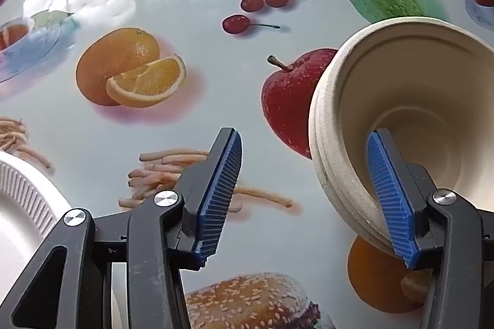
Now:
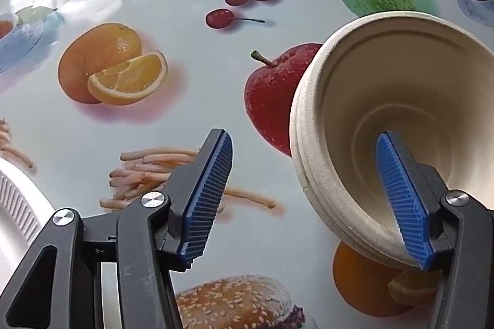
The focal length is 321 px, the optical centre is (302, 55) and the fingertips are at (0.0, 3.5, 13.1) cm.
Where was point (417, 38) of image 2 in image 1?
[429, 43]
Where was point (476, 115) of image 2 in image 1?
[485, 118]
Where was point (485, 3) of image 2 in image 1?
[493, 9]
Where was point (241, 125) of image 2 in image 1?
[258, 127]
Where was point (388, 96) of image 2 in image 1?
[401, 99]
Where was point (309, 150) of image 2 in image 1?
[328, 149]
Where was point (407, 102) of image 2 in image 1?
[418, 105]
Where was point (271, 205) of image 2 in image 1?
[288, 204]
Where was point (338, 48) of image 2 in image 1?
[354, 52]
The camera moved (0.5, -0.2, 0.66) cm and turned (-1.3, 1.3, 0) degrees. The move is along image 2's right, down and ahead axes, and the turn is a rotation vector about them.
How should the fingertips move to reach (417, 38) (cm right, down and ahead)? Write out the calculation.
Match in image 1: (429, 43)
Lens distortion: small
Corrected for the turn = (429, 43) rotated by (1.3, -1.3, 0) degrees = (421, 36)
Disparity in x = 421 − 417 = 4 px, too small to triangulate
Estimated depth ≈ 17.0 cm
Right of the camera ≈ 6.4 cm
Down from the camera ≈ -0.9 cm
From the fingertips = (right, down, depth) − fingertips = (6.4, -0.9, 17.0) − (0.0, 3.5, 13.1) = (6.4, -4.4, 3.9) cm
Would closing now pinch that exact spot? no
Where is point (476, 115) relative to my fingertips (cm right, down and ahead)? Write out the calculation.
Match in image 1: (485, 118)
Lens distortion: too large to triangulate
Estimated depth ≈ 16.6 cm
Right of the camera ≈ 10.2 cm
Down from the camera ≈ 3.5 cm
From the fingertips = (right, down, depth) − fingertips = (10.2, 3.5, 16.6) − (0.0, 3.5, 13.1) = (10.2, 0.0, 3.5) cm
Would closing now pinch that exact spot? no
